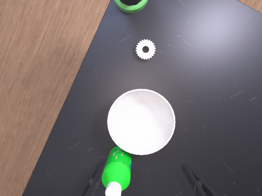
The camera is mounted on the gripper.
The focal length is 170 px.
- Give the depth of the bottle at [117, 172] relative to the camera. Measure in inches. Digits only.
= 13.6
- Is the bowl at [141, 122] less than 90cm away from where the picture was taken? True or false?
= true
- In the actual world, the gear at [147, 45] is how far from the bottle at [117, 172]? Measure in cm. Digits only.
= 30.1
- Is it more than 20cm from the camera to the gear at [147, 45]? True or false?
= true
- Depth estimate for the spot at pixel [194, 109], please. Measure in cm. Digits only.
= 44.1
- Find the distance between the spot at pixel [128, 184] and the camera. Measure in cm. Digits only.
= 35.6
